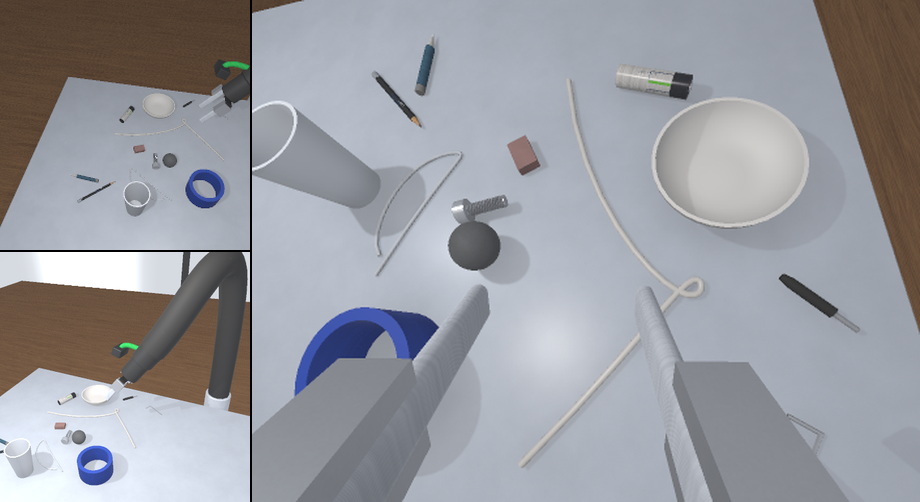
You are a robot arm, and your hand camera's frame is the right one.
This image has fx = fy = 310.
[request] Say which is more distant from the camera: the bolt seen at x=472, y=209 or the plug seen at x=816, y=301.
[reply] The bolt
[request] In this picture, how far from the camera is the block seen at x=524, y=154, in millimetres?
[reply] 296 millimetres
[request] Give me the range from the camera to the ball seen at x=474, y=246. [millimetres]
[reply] 245 millimetres
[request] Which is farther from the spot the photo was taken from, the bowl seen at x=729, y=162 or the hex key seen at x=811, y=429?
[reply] The bowl
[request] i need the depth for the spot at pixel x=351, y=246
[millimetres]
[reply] 316 millimetres
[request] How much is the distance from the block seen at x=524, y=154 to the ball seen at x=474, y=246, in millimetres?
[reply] 107 millimetres
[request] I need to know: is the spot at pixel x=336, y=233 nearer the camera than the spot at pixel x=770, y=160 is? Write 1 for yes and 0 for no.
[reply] 0
